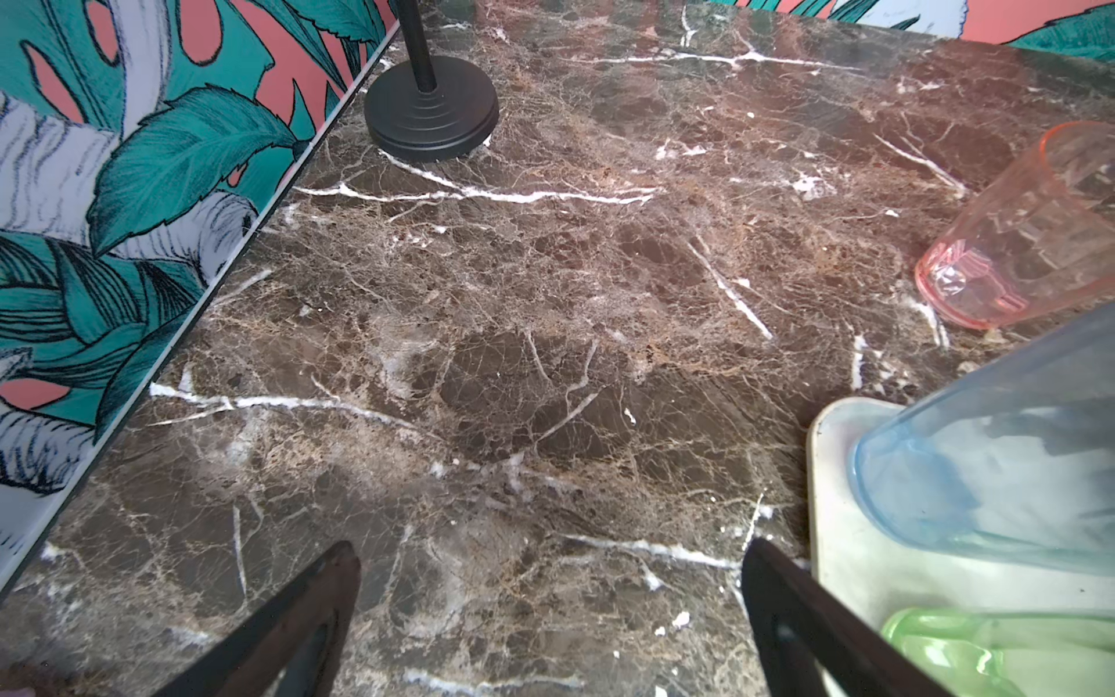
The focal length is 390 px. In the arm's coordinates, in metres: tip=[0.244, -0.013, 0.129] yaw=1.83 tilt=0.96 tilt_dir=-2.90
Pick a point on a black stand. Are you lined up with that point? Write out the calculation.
Black stand: at (431, 117)
Spot straight below the gripper: (536, 563)
Offset right in the image ~ -0.087 m
Offset up in the image ~ 0.300 m
Image right, in the arm's axes = (cos(yaw), sin(yaw)) = (cos(1.83), sin(1.83)) = (-0.256, 0.967)
Image up, in the arm's axes = (-sin(yaw), cos(yaw)) = (-0.967, -0.256)
Move = offset right * image right + offset up * image up = -0.087 * (-0.256, 0.967) + 0.300 * (-0.967, -0.256) = (-0.268, -0.161) m
New position = tip + move = (0.244, -0.013) + (-0.268, -0.161) = (-0.024, -0.174) m
Length of the move = sqrt((-0.268)**2 + (-0.161)**2) = 0.313 m
Lined up (within 0.02 m)? 0.313 >= 0.02, so no
